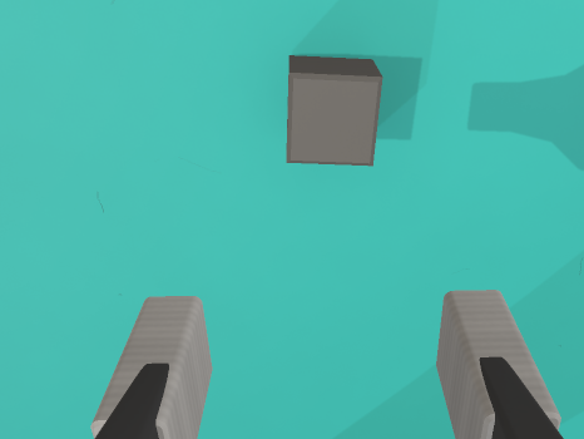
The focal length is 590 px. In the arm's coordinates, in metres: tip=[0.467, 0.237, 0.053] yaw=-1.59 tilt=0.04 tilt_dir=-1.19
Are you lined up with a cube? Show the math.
Cube: pixel (332, 111)
Spot straight below the gripper: (307, 129)
Error right in the image ~ 0.009 m
Error up in the image ~ 0.006 m
Image right, in the arm's axes = (cos(yaw), sin(yaw)) = (cos(-1.59), sin(-1.59)) = (-0.019, -1.000)
Image up, in the arm's axes = (-sin(yaw), cos(yaw)) = (1.000, -0.019)
Move = error right * image right + error up * image up = 0.009 * (-0.019, -1.000) + 0.006 * (1.000, -0.019) = (0.006, -0.009) m
Goal = tip + move = (0.467, 0.237) + (0.006, -0.009) = (0.473, 0.228) m
Length of the move = sqrt(0.006**2 + (-0.009)**2) = 0.011 m
Lined up (within 0.02 m)? 0.011 < 0.02, so yes
